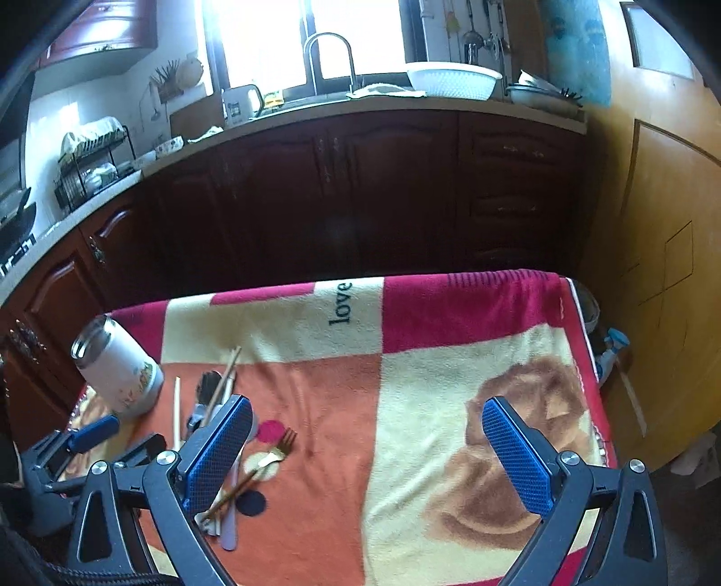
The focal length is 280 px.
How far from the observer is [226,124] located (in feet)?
3.306

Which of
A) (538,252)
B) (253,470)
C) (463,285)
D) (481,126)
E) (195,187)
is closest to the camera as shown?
(253,470)

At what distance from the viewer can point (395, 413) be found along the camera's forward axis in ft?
0.904

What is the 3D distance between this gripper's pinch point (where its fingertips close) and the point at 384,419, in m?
0.158

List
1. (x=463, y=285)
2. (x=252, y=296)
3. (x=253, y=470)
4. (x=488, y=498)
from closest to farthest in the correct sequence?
(x=488, y=498)
(x=253, y=470)
(x=463, y=285)
(x=252, y=296)

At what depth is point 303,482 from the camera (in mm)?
228

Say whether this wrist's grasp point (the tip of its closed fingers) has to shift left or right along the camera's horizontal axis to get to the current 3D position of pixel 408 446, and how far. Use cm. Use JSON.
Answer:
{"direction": "right", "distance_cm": 4.2}

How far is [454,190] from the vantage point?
0.845 m

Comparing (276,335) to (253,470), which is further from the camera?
(276,335)

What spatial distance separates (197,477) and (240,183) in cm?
104.3

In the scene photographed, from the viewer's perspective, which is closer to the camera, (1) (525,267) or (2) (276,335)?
(2) (276,335)

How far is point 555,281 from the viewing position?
1.021 ft

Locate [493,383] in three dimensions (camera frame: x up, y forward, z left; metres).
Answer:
(-0.069, 0.278, -0.144)

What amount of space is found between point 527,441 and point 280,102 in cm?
160.9

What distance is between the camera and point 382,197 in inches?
35.06

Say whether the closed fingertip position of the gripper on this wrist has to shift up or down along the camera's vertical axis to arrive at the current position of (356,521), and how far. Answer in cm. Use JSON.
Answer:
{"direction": "down", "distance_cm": 13.9}

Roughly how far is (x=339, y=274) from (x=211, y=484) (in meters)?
1.105

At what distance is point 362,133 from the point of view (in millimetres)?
731

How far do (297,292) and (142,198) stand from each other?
1.081 m

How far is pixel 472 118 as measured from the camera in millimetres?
651

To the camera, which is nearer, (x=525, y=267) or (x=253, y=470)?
(x=253, y=470)

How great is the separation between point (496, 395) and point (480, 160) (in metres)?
0.814

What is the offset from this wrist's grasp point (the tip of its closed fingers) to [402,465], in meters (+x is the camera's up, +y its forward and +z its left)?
(-0.098, 0.104, -0.035)

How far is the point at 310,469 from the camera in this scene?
0.779 ft

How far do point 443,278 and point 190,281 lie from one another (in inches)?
50.76

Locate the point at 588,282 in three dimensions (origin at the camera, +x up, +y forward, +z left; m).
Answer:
(0.141, 0.783, -0.846)

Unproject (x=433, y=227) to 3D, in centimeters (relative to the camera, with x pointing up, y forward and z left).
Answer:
(33.9, 95.5, -25.8)
